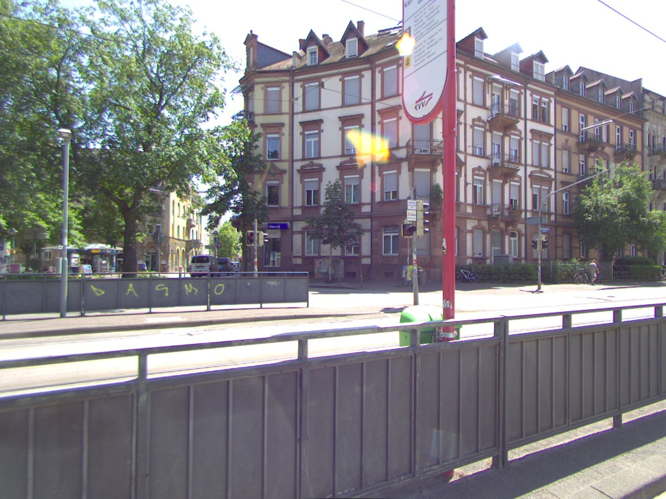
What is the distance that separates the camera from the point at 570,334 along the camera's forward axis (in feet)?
25.8

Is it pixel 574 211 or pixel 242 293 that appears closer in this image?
pixel 242 293

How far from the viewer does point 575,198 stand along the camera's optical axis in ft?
103

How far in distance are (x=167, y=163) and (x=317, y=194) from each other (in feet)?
51.1

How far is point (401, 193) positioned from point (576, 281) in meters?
12.7

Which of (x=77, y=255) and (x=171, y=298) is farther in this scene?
(x=77, y=255)

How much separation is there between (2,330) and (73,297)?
6.95ft

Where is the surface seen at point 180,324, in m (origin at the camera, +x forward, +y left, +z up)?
(9.03, 3.29, -1.56)

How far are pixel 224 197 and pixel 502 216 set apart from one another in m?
20.7

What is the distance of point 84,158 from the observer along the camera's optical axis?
16.7 metres

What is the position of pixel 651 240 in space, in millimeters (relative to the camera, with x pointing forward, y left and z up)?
(29257, -23611, 656)

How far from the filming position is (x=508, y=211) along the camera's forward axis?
3177 centimetres

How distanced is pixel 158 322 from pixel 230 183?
21865mm

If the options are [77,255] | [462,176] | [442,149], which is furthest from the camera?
[77,255]

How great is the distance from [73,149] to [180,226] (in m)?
57.2

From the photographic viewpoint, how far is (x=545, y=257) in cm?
3379

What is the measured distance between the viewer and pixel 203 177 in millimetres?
18969

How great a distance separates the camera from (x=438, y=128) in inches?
99.1

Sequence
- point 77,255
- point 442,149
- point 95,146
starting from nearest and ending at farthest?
point 442,149 → point 95,146 → point 77,255

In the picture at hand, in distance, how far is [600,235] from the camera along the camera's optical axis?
3044cm

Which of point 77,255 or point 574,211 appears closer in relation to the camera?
point 574,211

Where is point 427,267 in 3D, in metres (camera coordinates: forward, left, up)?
(27.83, -6.51, -1.17)

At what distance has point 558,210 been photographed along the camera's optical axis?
1376 inches
